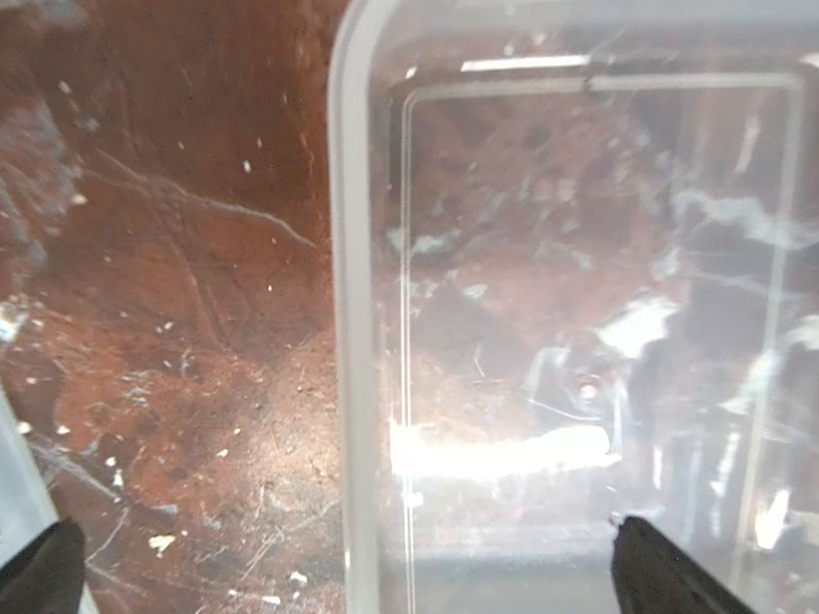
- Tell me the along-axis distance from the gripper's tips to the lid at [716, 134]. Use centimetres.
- Approx. 7.2 cm.
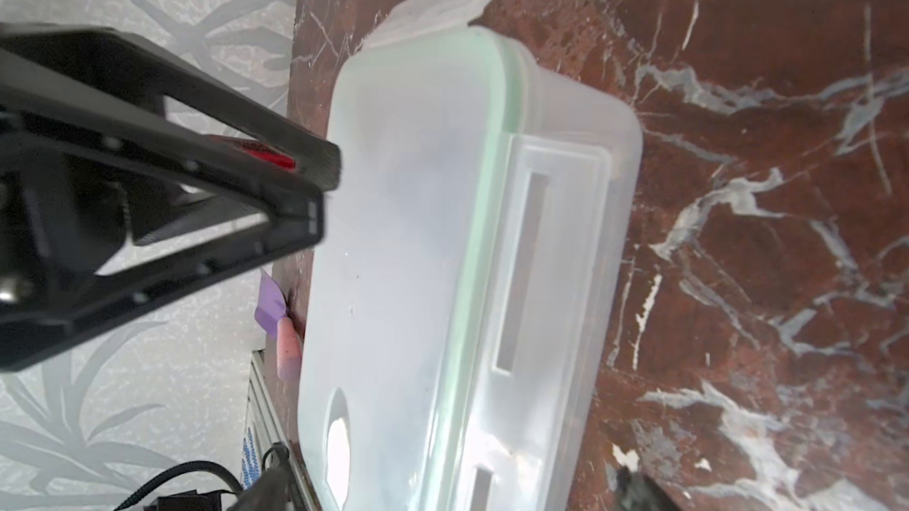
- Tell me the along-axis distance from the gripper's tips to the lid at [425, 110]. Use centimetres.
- Approx. 8.3 cm.
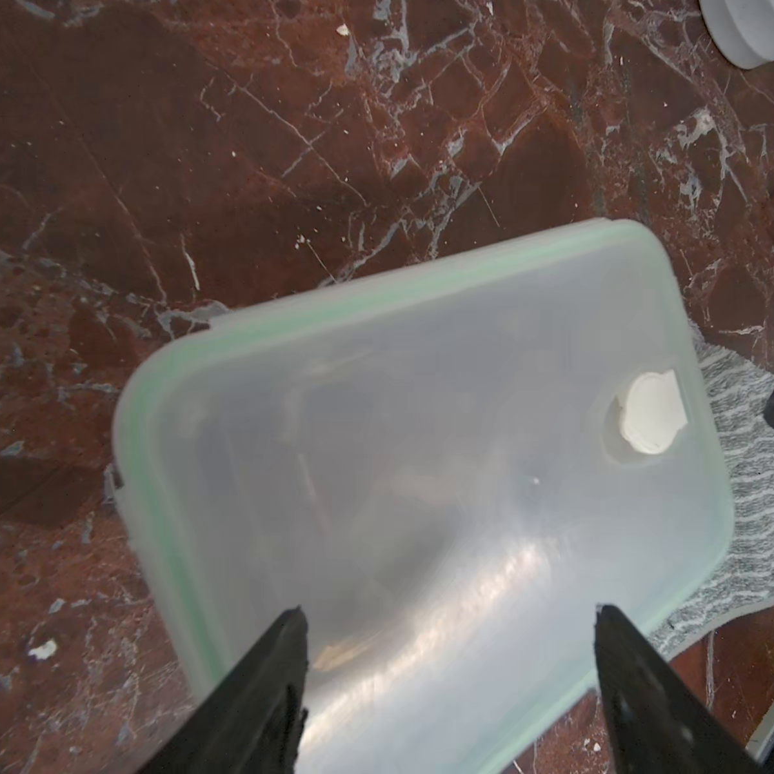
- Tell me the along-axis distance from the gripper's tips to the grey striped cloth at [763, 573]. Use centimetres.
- Approx. 14.8 cm.
